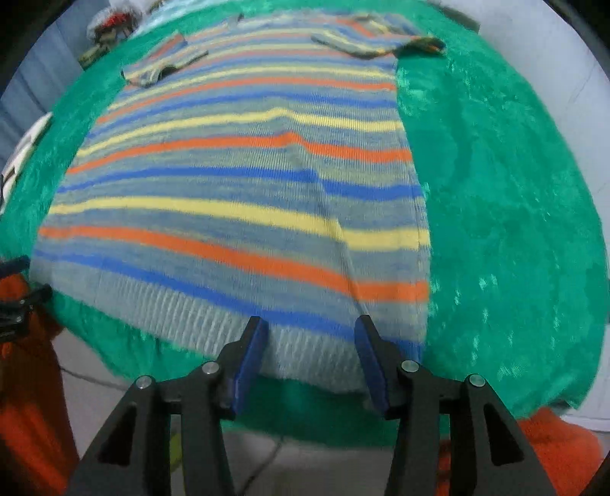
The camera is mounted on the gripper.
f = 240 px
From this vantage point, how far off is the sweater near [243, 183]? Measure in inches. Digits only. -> 5.4
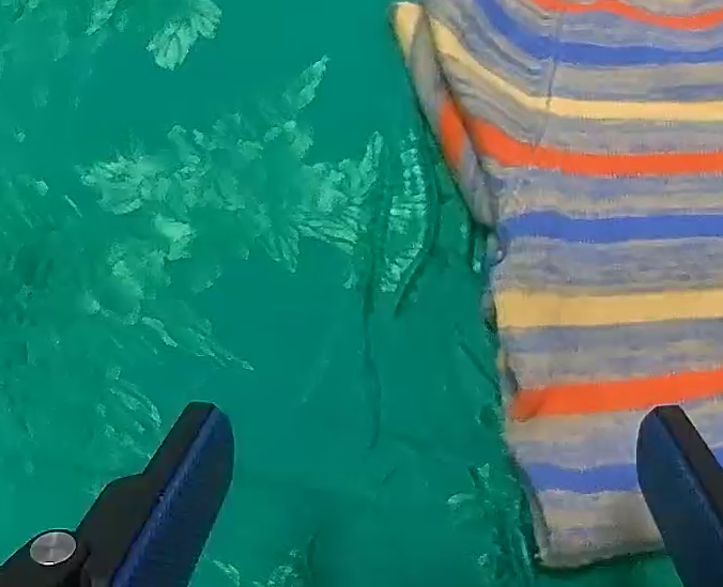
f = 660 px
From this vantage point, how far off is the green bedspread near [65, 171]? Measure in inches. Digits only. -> 10.3
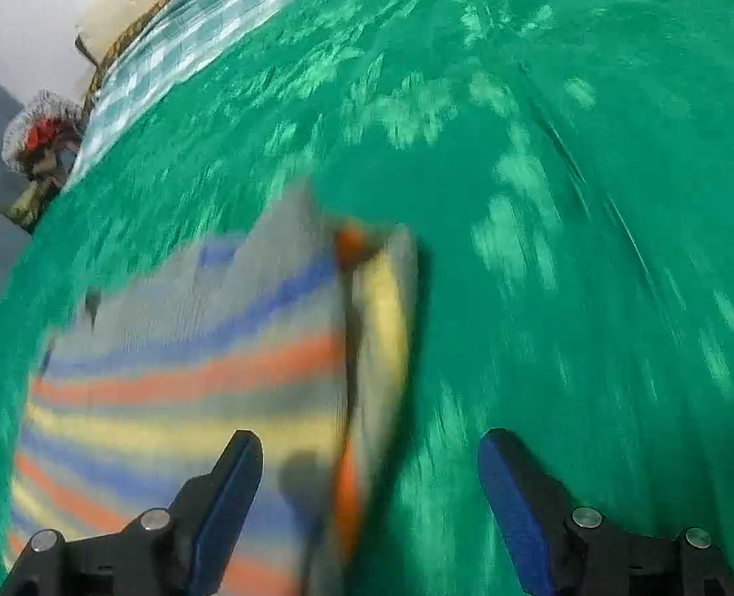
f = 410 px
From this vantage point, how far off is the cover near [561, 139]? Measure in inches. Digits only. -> 5.4
